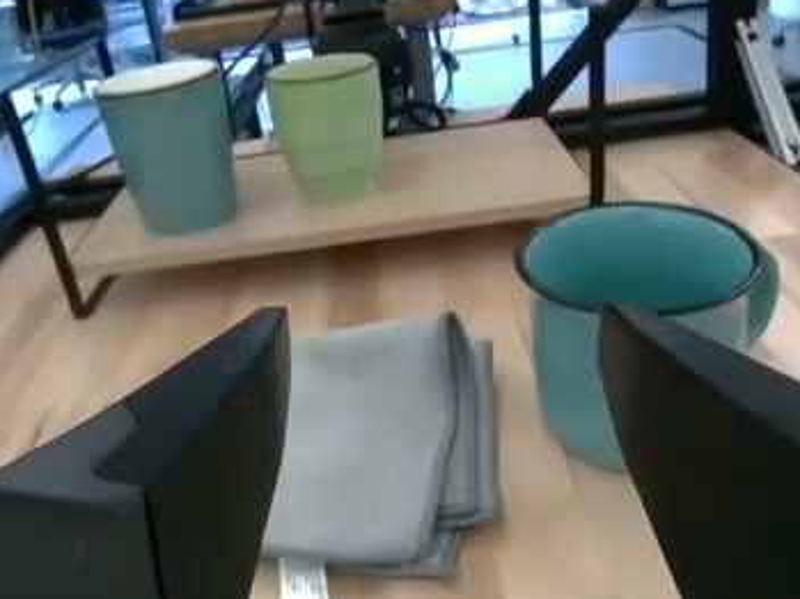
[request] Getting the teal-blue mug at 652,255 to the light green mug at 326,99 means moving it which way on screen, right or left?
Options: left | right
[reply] left
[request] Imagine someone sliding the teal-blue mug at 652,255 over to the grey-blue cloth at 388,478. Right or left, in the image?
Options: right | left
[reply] left
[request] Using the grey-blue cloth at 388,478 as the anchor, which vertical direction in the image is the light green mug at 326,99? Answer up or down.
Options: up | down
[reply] up
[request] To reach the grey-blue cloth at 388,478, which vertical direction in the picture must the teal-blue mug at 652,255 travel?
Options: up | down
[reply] down
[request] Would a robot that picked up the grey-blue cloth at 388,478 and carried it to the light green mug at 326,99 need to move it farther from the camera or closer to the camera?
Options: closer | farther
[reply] farther
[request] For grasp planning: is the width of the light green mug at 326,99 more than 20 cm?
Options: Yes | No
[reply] No
